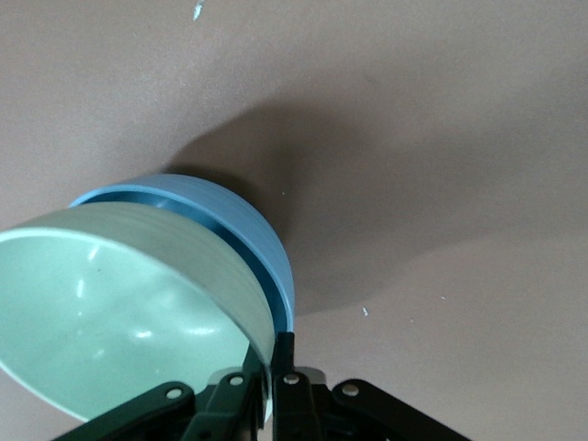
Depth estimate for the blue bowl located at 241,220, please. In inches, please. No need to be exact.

Around 6 inches

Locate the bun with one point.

There isn't a bun in this view.

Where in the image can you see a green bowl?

119,312

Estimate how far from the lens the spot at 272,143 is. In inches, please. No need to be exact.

Around 8 inches

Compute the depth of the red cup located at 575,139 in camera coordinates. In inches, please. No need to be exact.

This photo doesn't show any red cup.

